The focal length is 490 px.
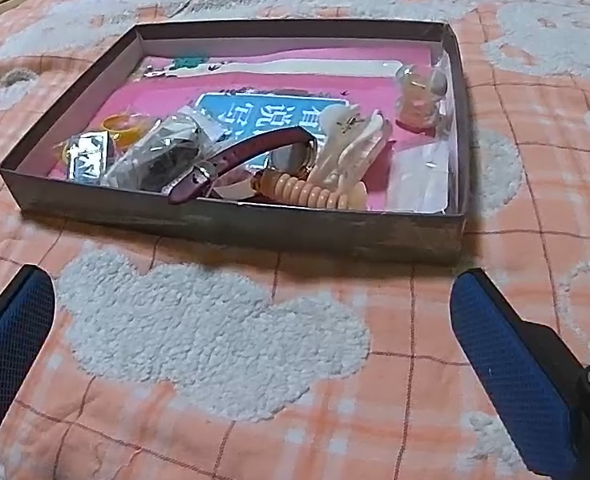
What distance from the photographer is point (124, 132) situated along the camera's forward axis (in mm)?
351

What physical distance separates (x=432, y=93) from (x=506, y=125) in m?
0.064

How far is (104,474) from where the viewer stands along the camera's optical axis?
8.07 inches

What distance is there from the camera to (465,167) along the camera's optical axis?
0.264m

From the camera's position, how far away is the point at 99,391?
23.3 cm

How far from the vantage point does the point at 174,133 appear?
294 mm

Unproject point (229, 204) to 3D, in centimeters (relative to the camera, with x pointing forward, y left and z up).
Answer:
(25.7, 3.4, 1.9)

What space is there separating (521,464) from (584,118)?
26.1 cm

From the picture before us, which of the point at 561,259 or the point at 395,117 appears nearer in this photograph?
the point at 561,259

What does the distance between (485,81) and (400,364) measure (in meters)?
0.255

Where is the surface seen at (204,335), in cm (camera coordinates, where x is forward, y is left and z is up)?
(25.7, 4.7, -5.2)

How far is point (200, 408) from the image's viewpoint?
22.7 cm

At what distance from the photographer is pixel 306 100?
1.222 feet

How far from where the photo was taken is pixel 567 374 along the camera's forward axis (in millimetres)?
77

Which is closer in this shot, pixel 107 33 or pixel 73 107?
pixel 73 107

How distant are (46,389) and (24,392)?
0.014 m

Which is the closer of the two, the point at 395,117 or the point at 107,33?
the point at 395,117
